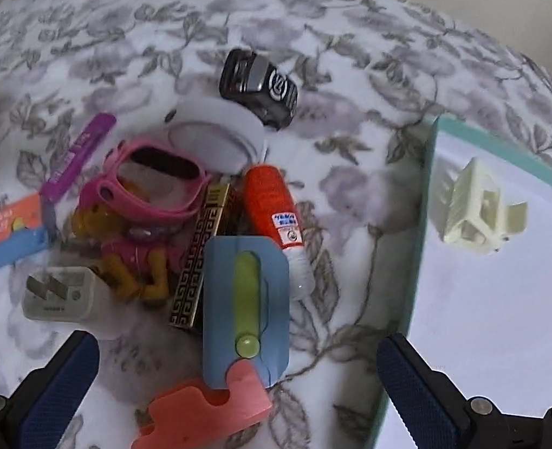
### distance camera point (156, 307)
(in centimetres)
I'd estimate 16.9cm.

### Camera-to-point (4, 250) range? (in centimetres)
15.9cm or so.

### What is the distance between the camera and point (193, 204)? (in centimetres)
18.3cm or so.

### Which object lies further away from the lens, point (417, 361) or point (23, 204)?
It's point (23, 204).

